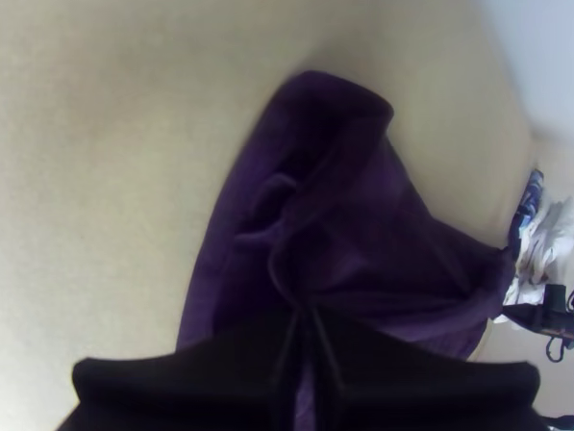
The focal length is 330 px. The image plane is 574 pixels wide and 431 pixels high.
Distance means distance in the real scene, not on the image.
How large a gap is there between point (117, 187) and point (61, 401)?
0.312 ft

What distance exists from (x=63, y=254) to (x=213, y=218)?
0.200ft

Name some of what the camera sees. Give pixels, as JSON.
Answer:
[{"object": "t-shirt", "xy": [366, 231]}]

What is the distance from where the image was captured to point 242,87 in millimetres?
124

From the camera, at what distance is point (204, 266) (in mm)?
132

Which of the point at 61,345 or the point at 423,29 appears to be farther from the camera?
the point at 423,29

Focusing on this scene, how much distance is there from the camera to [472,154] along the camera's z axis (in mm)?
309

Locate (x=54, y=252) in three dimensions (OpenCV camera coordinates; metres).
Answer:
(-0.079, 0.012, 0.092)

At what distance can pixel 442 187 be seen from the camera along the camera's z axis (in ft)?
0.891

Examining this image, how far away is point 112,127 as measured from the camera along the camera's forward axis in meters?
0.096

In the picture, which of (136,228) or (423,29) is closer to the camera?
(136,228)

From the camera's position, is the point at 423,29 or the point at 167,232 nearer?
the point at 167,232

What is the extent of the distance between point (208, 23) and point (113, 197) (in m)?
0.071

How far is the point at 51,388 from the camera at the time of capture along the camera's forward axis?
9.6 centimetres

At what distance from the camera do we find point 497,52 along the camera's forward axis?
12.41 inches

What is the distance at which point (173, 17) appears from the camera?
9.7cm

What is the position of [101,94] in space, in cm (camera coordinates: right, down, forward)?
(-6.0, -3.9, 9.0)

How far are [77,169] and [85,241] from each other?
0.025 m
